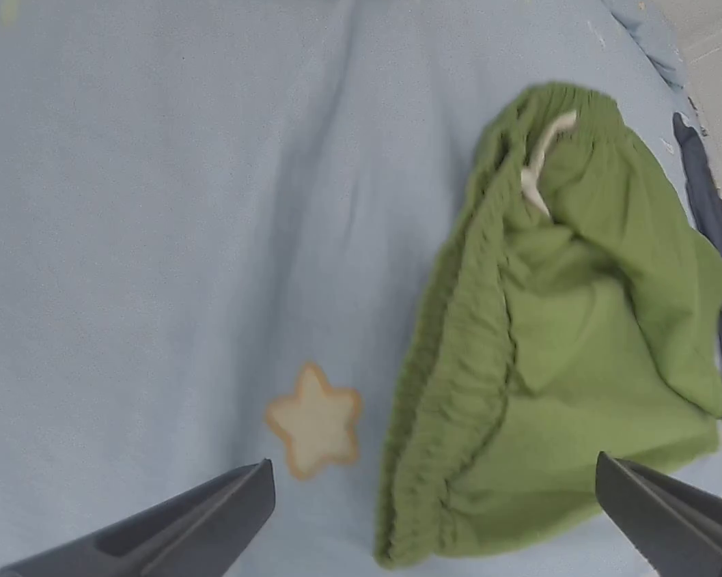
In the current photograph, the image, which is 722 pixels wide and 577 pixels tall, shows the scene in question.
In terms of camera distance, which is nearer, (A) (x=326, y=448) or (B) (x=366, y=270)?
(A) (x=326, y=448)

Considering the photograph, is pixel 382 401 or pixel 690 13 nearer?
pixel 382 401

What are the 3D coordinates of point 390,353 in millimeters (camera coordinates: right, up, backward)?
(11, -25, -136)

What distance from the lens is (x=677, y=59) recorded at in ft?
1.84

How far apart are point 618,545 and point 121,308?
0.31 meters

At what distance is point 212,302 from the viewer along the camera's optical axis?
111 mm

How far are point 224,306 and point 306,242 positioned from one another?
0.04 metres

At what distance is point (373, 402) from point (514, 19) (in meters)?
0.33

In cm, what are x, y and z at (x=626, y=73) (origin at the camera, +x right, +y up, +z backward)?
(40.2, 35.0, -40.6)

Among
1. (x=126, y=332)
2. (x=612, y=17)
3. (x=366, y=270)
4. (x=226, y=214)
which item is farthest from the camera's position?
(x=612, y=17)

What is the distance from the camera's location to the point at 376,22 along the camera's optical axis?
165 mm

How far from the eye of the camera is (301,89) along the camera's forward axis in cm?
13.9

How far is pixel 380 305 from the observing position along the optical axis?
0.14m

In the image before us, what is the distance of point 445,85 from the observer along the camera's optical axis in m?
0.18

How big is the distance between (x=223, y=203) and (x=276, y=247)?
0.02m

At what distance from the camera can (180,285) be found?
10.7 cm

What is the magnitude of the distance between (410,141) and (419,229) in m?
0.05

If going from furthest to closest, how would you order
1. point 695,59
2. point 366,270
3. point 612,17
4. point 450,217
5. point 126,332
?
point 695,59 → point 612,17 → point 450,217 → point 366,270 → point 126,332

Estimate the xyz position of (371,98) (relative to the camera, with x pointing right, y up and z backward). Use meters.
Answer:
(0.002, 0.089, -0.156)

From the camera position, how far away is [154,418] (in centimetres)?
9.6

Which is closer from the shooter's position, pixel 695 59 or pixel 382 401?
pixel 382 401

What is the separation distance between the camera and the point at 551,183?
0.578 ft

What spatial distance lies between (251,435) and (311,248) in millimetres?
67
